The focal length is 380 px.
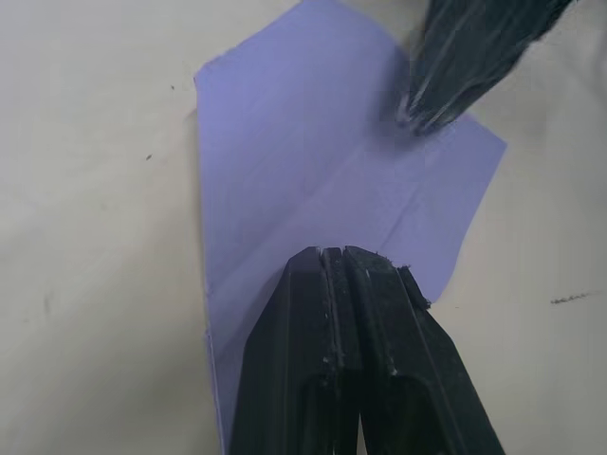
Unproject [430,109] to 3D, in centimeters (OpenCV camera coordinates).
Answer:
(3.6, -3.4, 10.6)

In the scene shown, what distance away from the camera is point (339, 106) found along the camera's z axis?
0.119 meters

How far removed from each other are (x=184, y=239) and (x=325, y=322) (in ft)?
0.151

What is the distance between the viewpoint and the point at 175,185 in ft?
0.323

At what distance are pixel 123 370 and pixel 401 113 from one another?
104mm

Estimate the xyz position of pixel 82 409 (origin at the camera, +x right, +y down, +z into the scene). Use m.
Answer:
(-0.046, 0.038, 0.077)

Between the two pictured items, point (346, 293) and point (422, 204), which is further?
point (422, 204)

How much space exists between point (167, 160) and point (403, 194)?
7.0 centimetres

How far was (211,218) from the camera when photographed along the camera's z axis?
0.092 m

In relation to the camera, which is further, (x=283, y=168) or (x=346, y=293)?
(x=283, y=168)

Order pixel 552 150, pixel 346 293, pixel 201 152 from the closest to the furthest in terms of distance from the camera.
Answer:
pixel 346 293, pixel 201 152, pixel 552 150

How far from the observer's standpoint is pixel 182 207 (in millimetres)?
96

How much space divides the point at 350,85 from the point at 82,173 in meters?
0.084

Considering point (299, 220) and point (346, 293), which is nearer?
point (346, 293)

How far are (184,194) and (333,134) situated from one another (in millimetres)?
48

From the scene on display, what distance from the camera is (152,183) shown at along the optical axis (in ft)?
0.321

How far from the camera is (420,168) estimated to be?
0.401 feet

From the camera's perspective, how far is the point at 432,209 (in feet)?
0.384

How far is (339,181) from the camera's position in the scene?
0.110 meters

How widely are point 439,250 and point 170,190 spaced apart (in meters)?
0.079

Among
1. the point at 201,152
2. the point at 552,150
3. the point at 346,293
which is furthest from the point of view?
the point at 552,150

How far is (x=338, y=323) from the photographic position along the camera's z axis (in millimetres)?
64

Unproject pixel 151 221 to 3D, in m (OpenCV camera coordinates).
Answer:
(-0.038, -0.001, 0.094)
